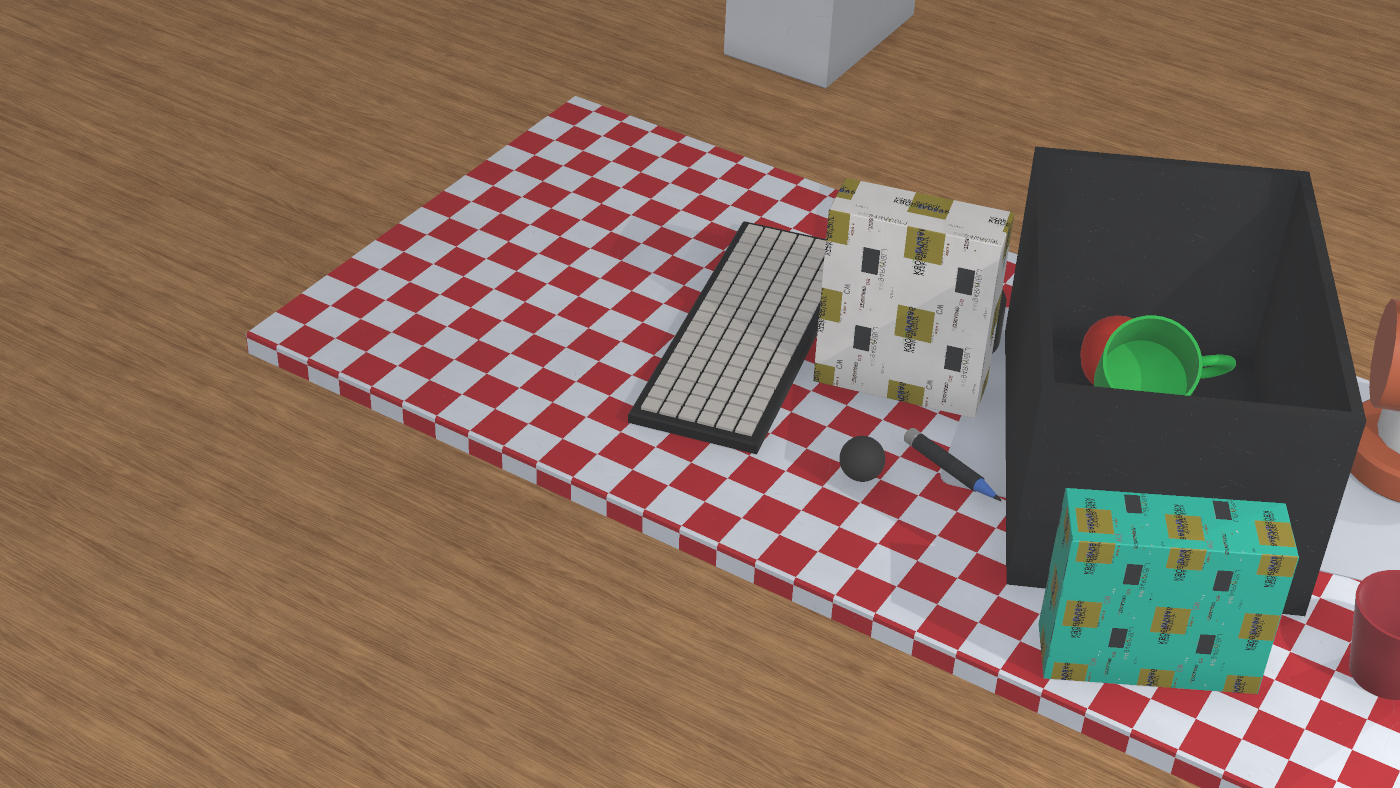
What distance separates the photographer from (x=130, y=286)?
315.0 centimetres

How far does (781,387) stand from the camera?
195.8cm

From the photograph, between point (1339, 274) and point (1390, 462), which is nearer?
point (1390, 462)

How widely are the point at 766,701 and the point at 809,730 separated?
7.0cm

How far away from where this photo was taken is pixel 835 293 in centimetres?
191.6

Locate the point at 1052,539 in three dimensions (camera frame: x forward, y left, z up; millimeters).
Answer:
(1732, -304, -125)

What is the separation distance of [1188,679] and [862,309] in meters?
0.473

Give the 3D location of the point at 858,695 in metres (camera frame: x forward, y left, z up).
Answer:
(2.526, -0.199, -0.379)

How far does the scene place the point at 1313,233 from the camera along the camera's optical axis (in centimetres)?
182.9

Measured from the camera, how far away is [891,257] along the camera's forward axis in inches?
73.67

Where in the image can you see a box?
(911,296)

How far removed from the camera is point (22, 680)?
2494 millimetres

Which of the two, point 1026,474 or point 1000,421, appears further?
point 1000,421

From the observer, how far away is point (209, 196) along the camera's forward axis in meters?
3.358

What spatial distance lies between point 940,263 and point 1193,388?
0.258 meters

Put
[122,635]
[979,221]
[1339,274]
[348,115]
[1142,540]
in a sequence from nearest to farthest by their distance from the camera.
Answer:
[1142,540]
[979,221]
[122,635]
[1339,274]
[348,115]

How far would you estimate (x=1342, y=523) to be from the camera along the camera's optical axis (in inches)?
72.87

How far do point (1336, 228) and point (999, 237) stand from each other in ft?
5.811
